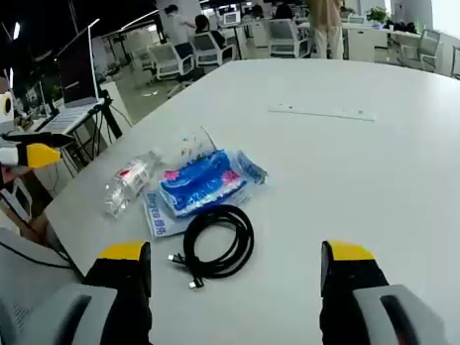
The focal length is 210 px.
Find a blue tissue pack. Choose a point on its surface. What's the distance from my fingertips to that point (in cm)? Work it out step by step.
Where the fingertips would meet: at (247, 234), depth ≈ 12.8 cm
Blue tissue pack: at (196, 186), depth ≈ 34.2 cm
Ahead = object depth − fingertip depth = 34.2 − 12.8 = 21.4 cm
Right of the fingertips ≈ -6.7 cm
Down from the fingertips ≈ 0.7 cm
Straight-line distance = √(ahead² + right² + down²) = √(21.4² + (-6.7)² + 0.7²) = 22.4 cm
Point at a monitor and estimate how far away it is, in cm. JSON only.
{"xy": [75, 62], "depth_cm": 51.4}
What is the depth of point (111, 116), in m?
0.719
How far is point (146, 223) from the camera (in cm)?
32.5
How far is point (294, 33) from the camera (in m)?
2.241
